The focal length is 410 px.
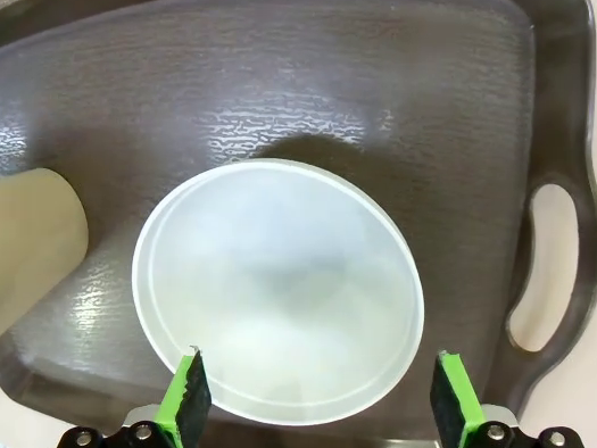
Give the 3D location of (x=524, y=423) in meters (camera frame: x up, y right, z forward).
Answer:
(-0.127, 0.145, 0.215)

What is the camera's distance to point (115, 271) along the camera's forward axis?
22.1cm

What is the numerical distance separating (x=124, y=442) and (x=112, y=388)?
0.205 meters

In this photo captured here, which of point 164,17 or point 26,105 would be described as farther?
point 26,105

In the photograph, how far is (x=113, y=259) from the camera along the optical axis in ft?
0.720

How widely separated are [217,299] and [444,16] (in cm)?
16.2

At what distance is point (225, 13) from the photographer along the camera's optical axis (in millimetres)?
165

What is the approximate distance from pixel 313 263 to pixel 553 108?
0.422ft

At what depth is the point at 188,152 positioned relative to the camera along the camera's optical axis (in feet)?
0.626

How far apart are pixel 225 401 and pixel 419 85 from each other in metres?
0.162

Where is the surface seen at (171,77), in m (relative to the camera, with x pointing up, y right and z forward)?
(0.068, -0.059, 0.179)

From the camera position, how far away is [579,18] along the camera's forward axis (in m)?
0.123

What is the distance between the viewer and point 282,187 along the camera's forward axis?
17.5 cm

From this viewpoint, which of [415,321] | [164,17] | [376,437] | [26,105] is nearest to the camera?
[415,321]

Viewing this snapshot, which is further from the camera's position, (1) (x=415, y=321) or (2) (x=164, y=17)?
(2) (x=164, y=17)

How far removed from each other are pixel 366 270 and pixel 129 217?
127 millimetres

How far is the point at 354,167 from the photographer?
7.09 inches

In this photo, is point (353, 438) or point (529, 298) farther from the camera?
point (353, 438)

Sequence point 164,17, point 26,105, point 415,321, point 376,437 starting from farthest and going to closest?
point 376,437 → point 26,105 → point 164,17 → point 415,321

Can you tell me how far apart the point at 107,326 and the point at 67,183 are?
9.2cm

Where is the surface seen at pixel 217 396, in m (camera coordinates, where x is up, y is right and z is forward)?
(-0.077, -0.037, 0.173)

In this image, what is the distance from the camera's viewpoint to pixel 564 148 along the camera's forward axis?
0.484 feet

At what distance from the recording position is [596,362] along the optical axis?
0.193 metres
